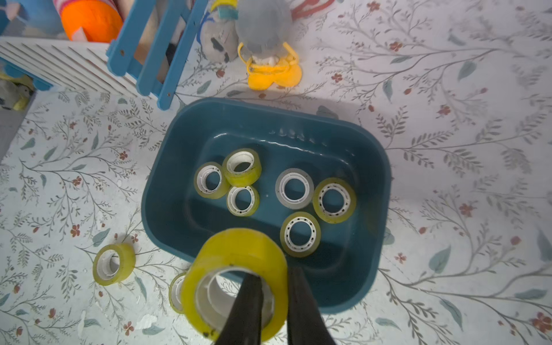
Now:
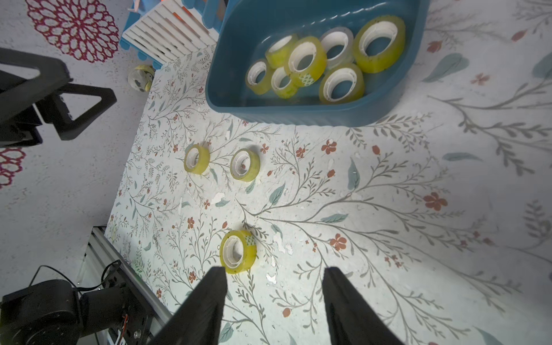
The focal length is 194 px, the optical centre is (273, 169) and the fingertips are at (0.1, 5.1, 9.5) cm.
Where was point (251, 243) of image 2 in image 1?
out of view
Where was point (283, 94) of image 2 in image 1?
[240, 214]
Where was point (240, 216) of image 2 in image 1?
out of view
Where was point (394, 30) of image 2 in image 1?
[347, 196]
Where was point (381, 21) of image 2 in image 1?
[337, 183]
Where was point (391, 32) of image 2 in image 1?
[345, 196]
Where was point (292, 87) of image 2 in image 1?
[251, 211]
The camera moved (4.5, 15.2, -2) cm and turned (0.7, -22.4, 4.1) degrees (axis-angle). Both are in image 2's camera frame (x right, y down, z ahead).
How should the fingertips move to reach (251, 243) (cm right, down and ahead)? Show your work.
In image 1: out of view, so can't triangulate
Estimated depth ≈ 24.3 cm
Right of the camera ≈ -2.7 cm
Down from the camera ≈ 8.8 cm
From the fingertips = (right, down, depth) − fingertips = (-2.7, 8.8, 24.3) − (0.1, 5.1, 9.5) = (-2.8, 3.7, 14.8) cm
Would the fingertips close on that exact spot? no
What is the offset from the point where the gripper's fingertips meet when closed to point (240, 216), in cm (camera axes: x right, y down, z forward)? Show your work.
In image 1: out of view, so can't triangulate
Estimated depth ≈ 27.4 cm
Right of the camera ≈ -4.7 cm
Down from the camera ≈ 6.3 cm
From the fingertips = (right, down, depth) − fingertips = (-4.7, 6.3, 27.4) − (0.1, 5.1, 9.5) = (-4.8, 1.2, 17.9) cm
Would the fingertips close on that exact spot? no
